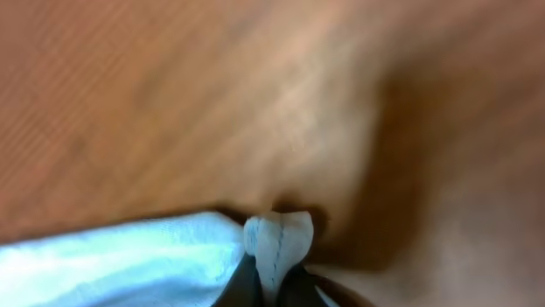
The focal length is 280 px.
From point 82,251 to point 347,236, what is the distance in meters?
0.118

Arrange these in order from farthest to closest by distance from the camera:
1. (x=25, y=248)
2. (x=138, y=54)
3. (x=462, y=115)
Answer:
(x=25, y=248) → (x=138, y=54) → (x=462, y=115)

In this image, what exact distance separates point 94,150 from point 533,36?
0.150 m

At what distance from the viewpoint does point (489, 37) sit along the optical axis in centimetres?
7.2

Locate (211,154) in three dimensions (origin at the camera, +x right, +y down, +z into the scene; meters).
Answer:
(-0.022, 0.000, 0.102)

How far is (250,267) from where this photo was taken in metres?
0.073

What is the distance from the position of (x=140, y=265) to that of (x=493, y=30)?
0.145 metres

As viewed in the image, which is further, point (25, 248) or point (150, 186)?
point (25, 248)

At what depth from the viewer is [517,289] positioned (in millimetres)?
80

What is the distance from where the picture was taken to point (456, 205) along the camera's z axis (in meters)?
0.081

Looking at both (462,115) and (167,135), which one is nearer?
(462,115)

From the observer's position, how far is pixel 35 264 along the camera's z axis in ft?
0.457

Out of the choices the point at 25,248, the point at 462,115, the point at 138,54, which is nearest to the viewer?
the point at 462,115

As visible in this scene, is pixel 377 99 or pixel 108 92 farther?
pixel 108 92

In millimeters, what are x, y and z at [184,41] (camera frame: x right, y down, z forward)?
(-30, -39, 97)

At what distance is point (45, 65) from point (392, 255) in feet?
0.504

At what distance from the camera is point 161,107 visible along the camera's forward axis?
104 millimetres

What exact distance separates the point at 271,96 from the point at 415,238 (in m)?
0.062

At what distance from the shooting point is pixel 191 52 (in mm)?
97

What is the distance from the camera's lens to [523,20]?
6.9cm

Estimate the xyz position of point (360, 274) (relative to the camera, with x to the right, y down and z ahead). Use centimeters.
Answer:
(2.9, 4.0, 9.4)

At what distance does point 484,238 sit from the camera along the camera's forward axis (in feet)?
0.264

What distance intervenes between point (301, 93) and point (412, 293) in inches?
2.85
